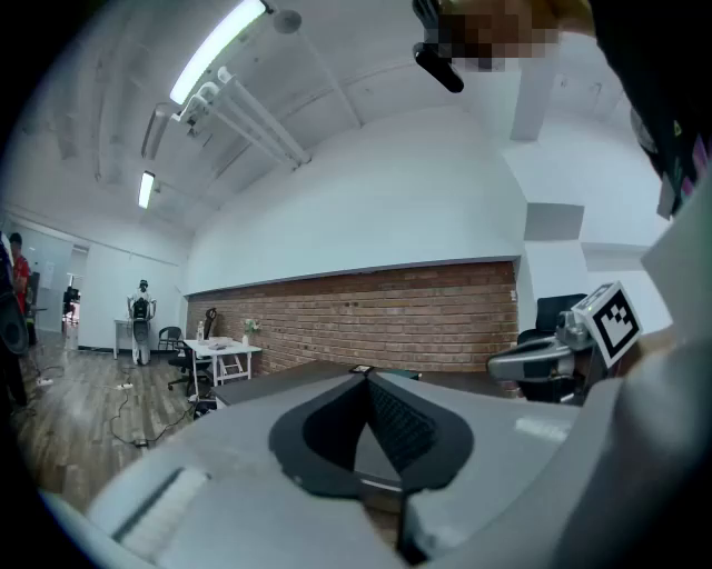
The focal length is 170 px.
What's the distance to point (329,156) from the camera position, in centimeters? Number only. 144.4
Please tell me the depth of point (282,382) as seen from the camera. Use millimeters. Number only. 740
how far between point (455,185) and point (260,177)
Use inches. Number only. 101.4
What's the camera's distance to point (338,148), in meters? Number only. 1.418
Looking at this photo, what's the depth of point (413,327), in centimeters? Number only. 101.1
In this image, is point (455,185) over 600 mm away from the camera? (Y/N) Y.
